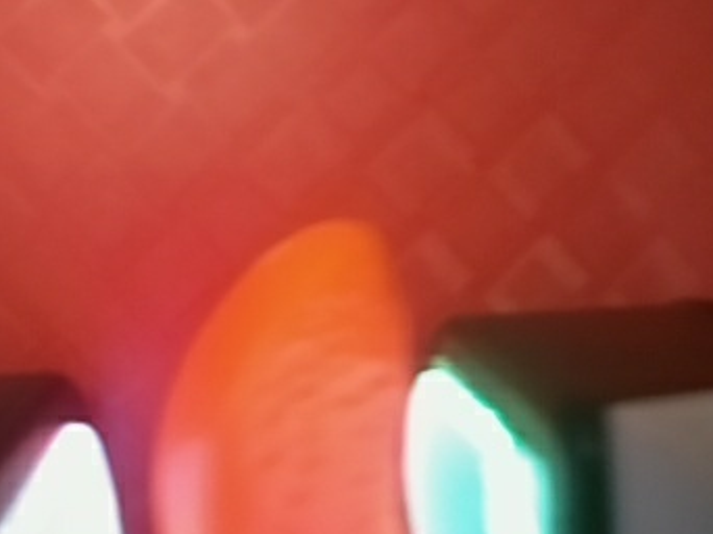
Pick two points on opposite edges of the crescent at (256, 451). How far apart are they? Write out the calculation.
Physical span ≈ 2.3 cm
Opposite edges: (152, 461), (403, 438)
Span in pixels = √((403 - 152)² + (461 - 438)²) = 252 px
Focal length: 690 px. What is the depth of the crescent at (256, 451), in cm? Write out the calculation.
Depth = focal length · physical span / span in pixels = 690 · 2.3 / 252 = 6.3 cm
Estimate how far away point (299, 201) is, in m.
0.064
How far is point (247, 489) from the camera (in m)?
0.063
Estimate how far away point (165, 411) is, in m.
0.063
